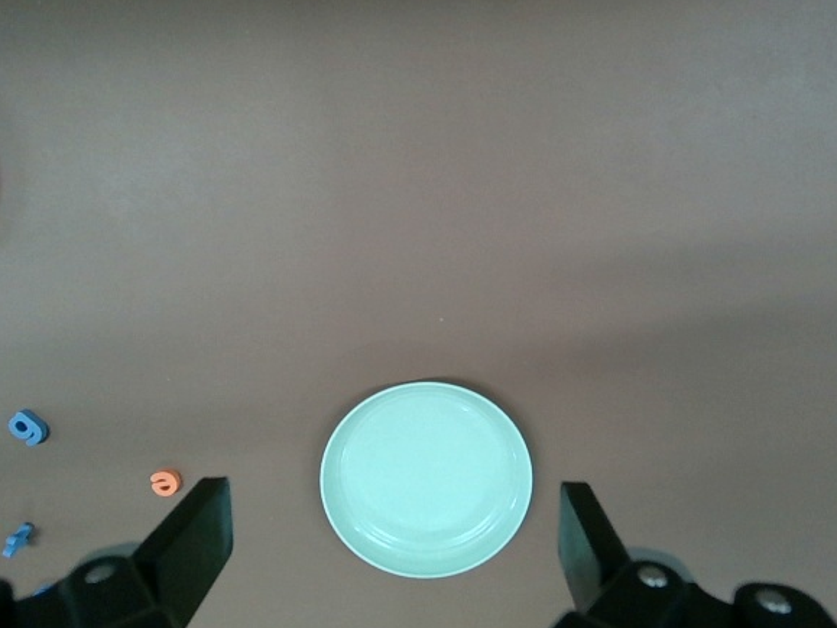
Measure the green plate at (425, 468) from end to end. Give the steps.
Actual span ≈ 19.7 cm
Opposite edges: (321, 480), (531, 480)
Apparent span = 531 - 321 = 210 px
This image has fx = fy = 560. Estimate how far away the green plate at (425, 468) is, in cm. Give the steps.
Depth = focal length × actual span / apparent span = 560 × 19.7 / 210 = 52.5 cm
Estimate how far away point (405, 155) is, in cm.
49.5
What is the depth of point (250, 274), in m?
0.513
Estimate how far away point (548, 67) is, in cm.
48.3
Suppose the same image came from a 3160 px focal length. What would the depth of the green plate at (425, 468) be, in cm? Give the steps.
Depth = focal length × actual span / apparent span = 3160 × 19.7 / 210 = 296.4 cm
